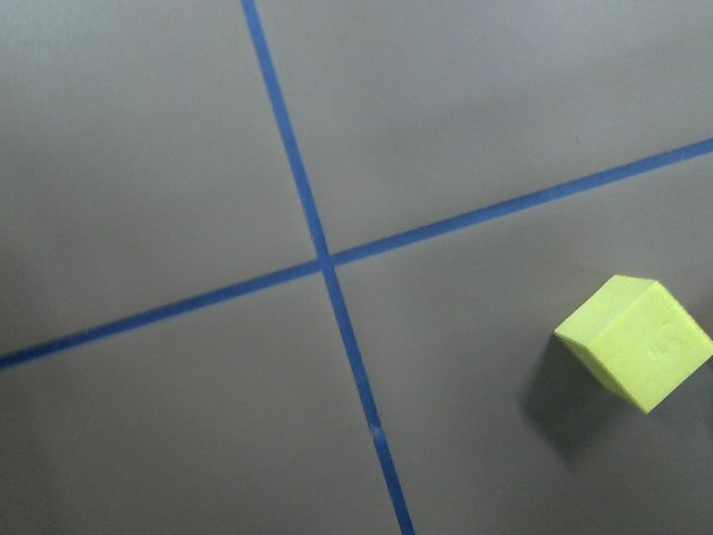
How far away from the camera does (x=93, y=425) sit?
0.40m

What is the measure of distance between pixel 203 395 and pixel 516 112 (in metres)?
0.32

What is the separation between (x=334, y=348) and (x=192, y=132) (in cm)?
19.5

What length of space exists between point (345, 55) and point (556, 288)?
9.26 inches

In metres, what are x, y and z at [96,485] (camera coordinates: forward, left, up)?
(0.397, 0.200, -0.166)

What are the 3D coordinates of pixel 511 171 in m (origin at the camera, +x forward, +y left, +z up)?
(0.388, -0.117, 0.074)

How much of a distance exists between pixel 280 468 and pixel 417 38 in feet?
1.12

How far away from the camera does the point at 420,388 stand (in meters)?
0.40

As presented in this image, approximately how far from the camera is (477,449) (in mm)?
396

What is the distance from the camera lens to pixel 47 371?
0.39 meters

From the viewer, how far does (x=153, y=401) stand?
395 millimetres

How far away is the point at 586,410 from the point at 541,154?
19.7 cm

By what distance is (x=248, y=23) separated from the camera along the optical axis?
38.3 cm

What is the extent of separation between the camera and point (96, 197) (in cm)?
38.9

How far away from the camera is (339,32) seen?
383mm

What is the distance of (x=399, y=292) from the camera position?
392 mm

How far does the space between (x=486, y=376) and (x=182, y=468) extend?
243 mm

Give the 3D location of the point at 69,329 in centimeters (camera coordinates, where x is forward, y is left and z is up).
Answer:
(39.3, 21.8, -4.5)
